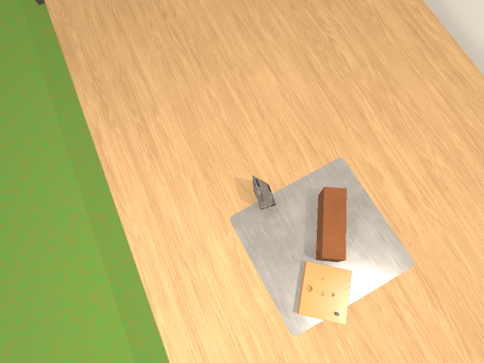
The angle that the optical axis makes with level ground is 73°.
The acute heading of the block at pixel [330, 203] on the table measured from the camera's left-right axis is 84°.
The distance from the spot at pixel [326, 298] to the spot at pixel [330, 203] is 17.3cm.
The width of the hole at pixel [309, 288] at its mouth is 1.2cm.
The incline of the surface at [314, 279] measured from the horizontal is 0°.
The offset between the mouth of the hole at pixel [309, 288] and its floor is 0.8cm.
